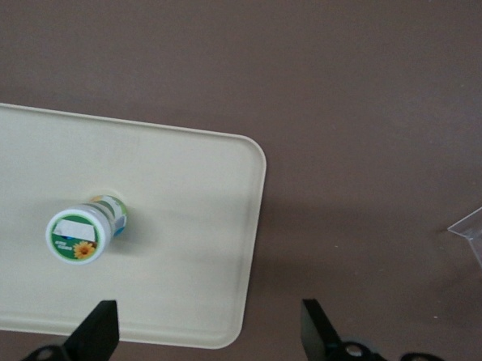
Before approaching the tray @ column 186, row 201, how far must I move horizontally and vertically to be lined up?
Left: 4.3cm; up: 1.7cm
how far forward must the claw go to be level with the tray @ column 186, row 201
Approximately 22.0cm
